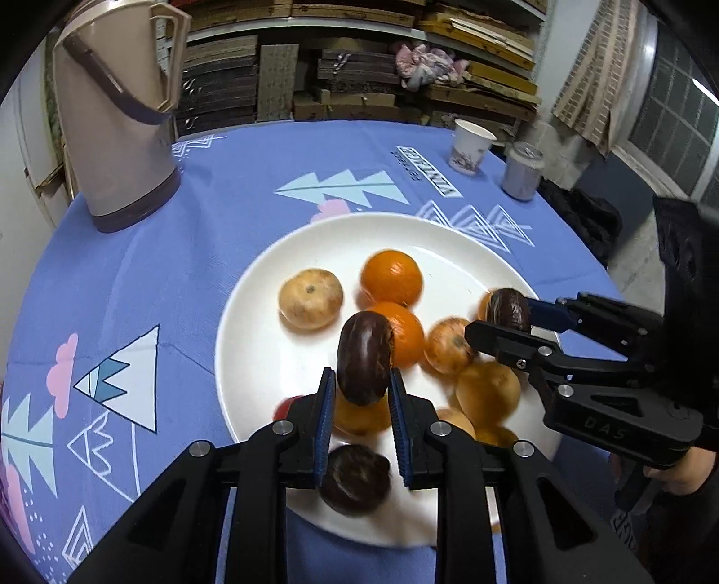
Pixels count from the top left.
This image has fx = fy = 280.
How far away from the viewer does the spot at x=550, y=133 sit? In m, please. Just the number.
1.078

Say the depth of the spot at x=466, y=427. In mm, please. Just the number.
131

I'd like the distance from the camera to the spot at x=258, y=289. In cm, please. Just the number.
18.7

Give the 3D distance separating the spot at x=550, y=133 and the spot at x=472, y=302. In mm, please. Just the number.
1634

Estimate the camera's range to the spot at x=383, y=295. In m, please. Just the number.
0.182

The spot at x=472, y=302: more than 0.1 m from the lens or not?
yes

